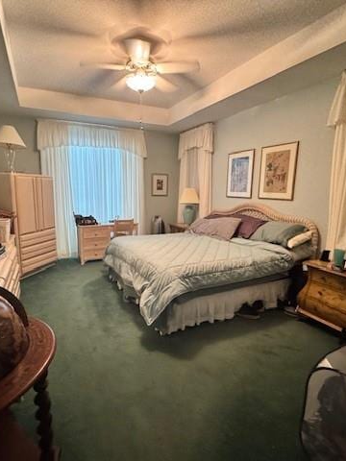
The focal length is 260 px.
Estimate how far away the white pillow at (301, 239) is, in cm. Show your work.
Edge pixels: (286, 245), (312, 233)
Actual size ≈ 32.0 cm
Size in the image = sqrt((312 - 286)^2 + (245 - 233)^2) = 29 px
Depth = focal length * actual size / size in the image = 260 * 32.0 / 29 = 286.9 cm
